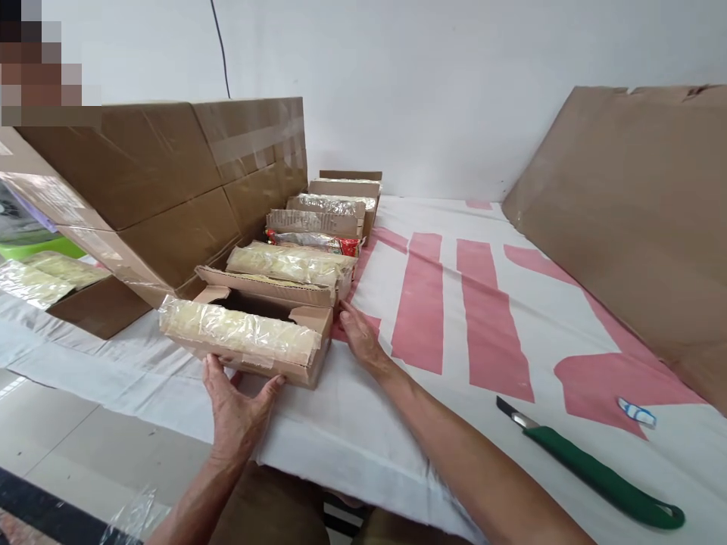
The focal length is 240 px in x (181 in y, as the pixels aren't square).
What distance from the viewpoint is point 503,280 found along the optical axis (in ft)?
2.06

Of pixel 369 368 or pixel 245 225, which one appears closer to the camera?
pixel 369 368

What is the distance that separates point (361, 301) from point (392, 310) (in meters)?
0.07

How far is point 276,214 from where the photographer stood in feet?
1.63

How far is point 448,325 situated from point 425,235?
40.0cm

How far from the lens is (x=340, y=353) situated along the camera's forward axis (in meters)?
0.42

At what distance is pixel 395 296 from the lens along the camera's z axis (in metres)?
0.56

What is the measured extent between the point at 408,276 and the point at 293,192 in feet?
1.48

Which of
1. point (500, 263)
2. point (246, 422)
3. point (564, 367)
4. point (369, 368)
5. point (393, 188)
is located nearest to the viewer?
point (246, 422)

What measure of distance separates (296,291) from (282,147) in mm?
488

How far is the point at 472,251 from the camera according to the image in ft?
2.39

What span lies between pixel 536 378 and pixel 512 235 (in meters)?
0.56

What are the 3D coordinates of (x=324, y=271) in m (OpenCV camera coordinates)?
(-0.064, -0.003, 0.382)

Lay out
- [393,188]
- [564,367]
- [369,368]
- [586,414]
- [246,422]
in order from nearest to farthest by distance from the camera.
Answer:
1. [246,422]
2. [369,368]
3. [586,414]
4. [564,367]
5. [393,188]

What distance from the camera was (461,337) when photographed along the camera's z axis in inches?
18.96

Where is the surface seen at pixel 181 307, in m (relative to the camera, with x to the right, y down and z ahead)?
(-0.240, 0.061, 0.278)

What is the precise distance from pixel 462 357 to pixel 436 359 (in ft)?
0.15

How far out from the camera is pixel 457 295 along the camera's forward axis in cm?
57.6

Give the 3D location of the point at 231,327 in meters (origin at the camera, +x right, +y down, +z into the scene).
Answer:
(-0.162, 0.090, 0.270)

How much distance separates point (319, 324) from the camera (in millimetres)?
310

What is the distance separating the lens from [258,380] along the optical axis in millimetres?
359

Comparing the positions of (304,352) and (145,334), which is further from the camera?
(145,334)
